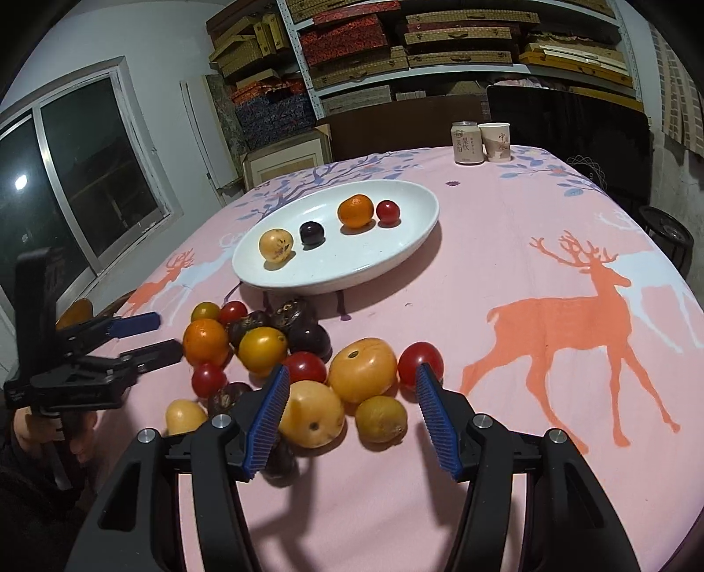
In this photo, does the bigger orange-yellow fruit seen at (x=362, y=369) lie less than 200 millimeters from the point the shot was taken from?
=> Yep.
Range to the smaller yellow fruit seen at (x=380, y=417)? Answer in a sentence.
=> Measured from the camera, the smaller yellow fruit seen at (x=380, y=417) is 5.3 inches away.
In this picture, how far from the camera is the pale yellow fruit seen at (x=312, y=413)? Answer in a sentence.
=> Relative to the camera, the pale yellow fruit seen at (x=312, y=413) sits at a depth of 5.4 inches.
